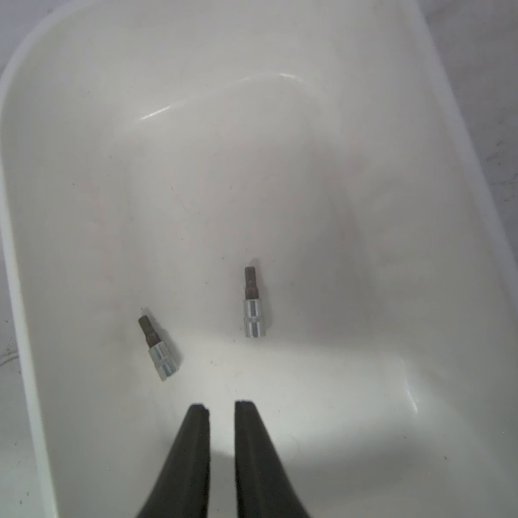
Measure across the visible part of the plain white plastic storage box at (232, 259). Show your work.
Physical span ≈ 16.9 cm
Opposite edges: (5, 259), (512, 259)
Span in the image = 512 - 5 = 507 px
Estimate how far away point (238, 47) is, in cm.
14.8
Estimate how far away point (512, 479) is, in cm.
9.8
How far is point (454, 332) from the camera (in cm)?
11.2
